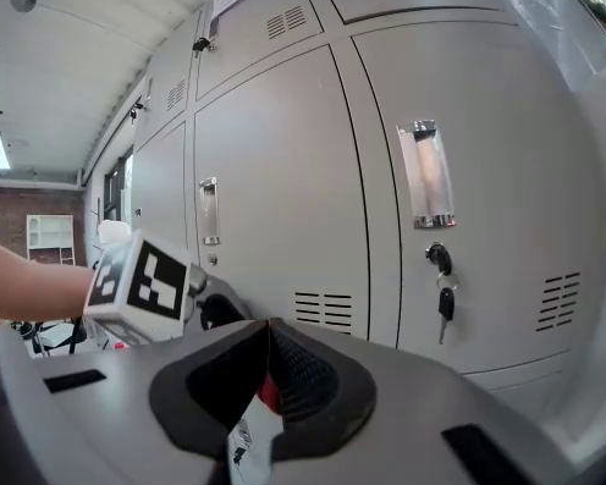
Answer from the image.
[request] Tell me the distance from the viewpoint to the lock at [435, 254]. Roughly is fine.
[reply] ~16 cm
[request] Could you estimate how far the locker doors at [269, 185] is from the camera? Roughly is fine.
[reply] ~22 cm
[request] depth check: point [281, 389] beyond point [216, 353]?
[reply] Yes
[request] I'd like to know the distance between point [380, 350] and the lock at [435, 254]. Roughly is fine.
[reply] ~13 cm
